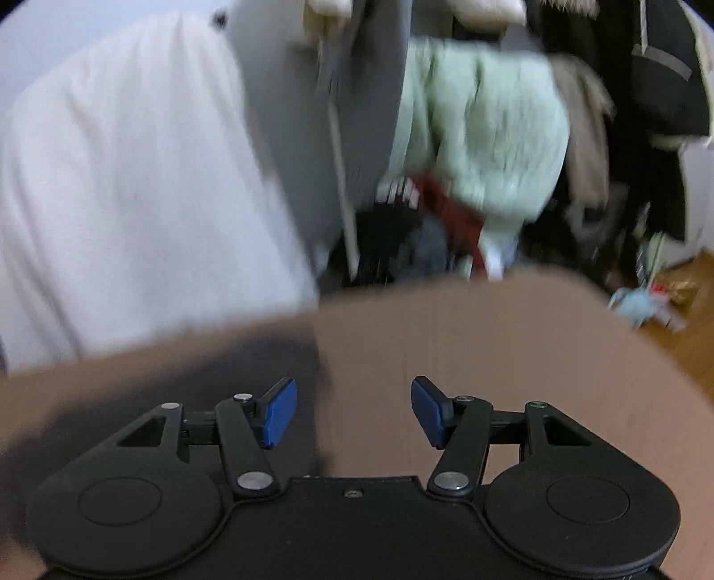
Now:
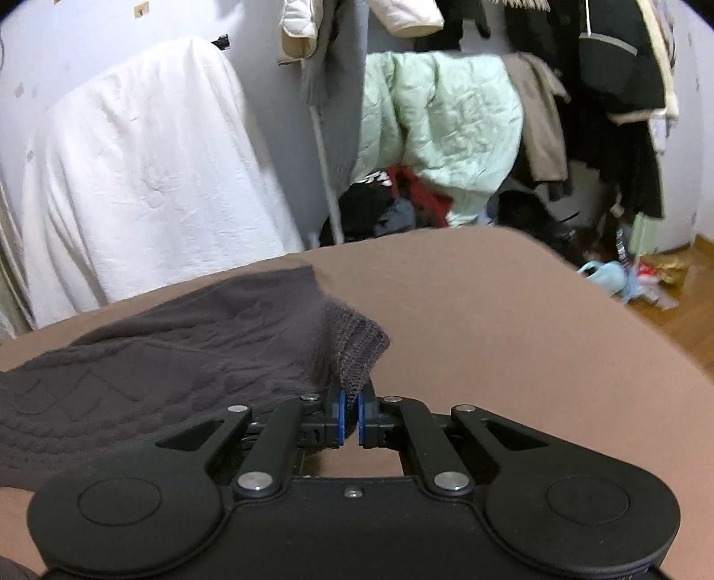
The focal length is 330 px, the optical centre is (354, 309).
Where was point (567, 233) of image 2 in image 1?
[591, 255]
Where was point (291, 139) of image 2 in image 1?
[300, 141]
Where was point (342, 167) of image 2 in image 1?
[363, 179]
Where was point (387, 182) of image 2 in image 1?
[413, 198]
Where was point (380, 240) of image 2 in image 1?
[433, 302]
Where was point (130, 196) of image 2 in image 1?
[102, 212]
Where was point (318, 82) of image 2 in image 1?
[340, 72]
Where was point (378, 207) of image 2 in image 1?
[402, 228]
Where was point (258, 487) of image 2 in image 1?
on the gripper
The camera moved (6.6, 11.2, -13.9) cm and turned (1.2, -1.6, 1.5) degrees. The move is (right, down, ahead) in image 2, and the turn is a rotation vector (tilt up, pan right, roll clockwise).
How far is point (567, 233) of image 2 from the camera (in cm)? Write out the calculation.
In image 1: (591, 255)
Lens distortion: too large to triangulate
Depth ≈ 115.5 cm
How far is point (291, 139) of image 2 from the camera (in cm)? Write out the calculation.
In image 1: (300, 141)
Lens distortion: too large to triangulate
Depth ≈ 86.0 cm
